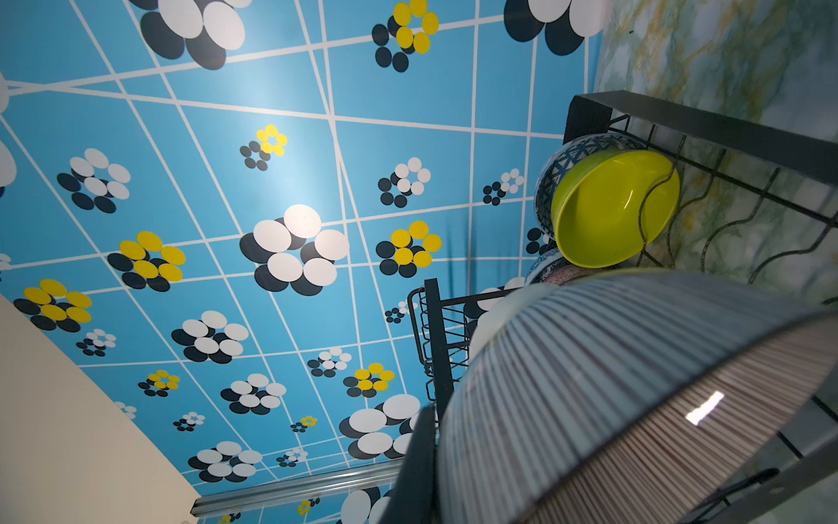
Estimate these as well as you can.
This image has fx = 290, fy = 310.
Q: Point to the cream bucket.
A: not in frame
Q: Where in the image can you see a ribbed bowl?
A: (612, 385)
Q: Find a lime green bowl. Give the pixel, then the depth in centimeters.
A: (608, 208), 31.0 centimeters
